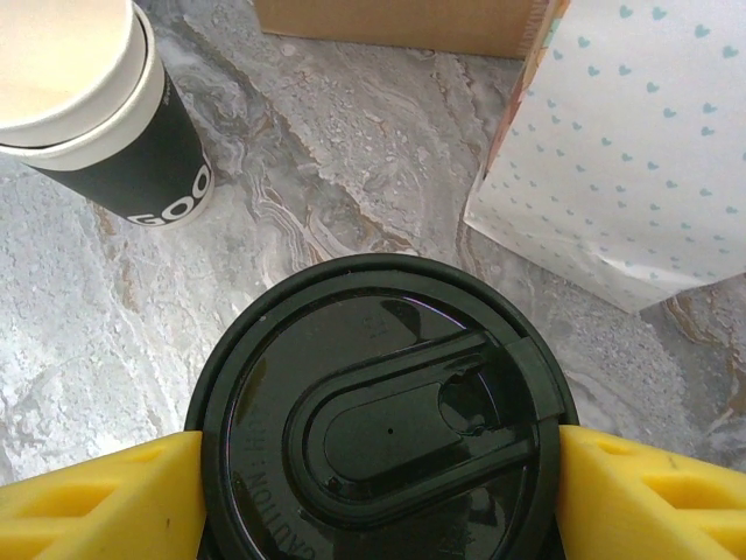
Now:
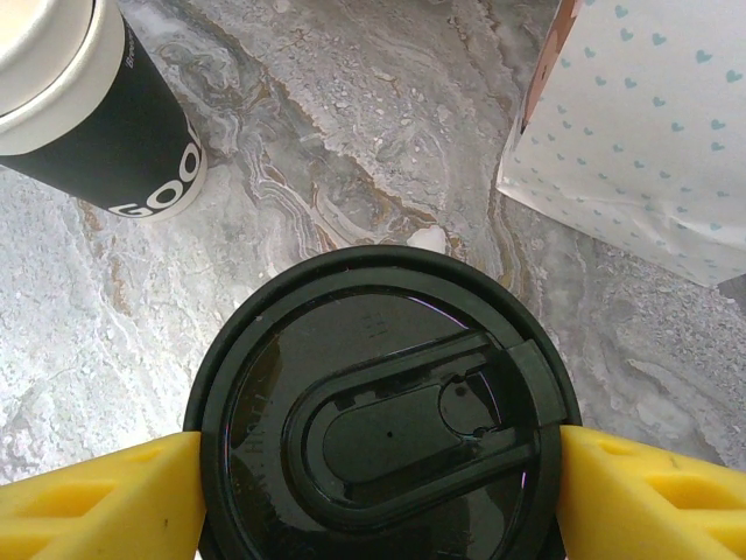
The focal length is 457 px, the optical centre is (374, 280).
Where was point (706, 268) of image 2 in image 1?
[627, 298]
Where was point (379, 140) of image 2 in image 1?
[366, 173]
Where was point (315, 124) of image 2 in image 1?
[311, 155]
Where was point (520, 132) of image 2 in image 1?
[482, 178]
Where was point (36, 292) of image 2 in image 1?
[51, 286]
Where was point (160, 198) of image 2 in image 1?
[173, 211]
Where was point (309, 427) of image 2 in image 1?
moved
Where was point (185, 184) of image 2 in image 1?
[196, 200]
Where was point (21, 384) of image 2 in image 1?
[33, 368]
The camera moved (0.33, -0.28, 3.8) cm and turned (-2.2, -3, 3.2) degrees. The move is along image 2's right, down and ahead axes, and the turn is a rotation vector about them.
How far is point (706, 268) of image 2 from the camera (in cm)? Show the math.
Same point in image 1: (627, 298)
Lens distortion: small
Without the rotation = (627, 298) rotated by (2.2, 3, -3.2) degrees = (659, 265)
Disparity in x = 659 - 706 = -47 px
Pixels from centre = 659 - 374 = 285 px
Depth = (focal length * move right - pixels from centre * move ahead) / disparity = (457 * 0.33 - 285 * 3.8) / (-47) = (150.81 - 1083) / (-47) = -932.19 / (-47) = 19.8 cm
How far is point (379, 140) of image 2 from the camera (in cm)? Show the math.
Same point in image 1: (366, 173)
Lens distortion: small
Without the rotation = (366, 173) rotated by (2.2, 3, -3.2) degrees = (383, 154)
Disparity in y = 154 - 140 = 14 px
Pixels from centre = 154 - 280 = -126 px
Depth = (focal length * move down - pixels from centre * move ahead) / disparity = (457 * (-0.28) - (-126) * 3.8) / 14 = (-127.96 - (-478.8)) / 14 = 350.84 / 14 = 25.1 cm
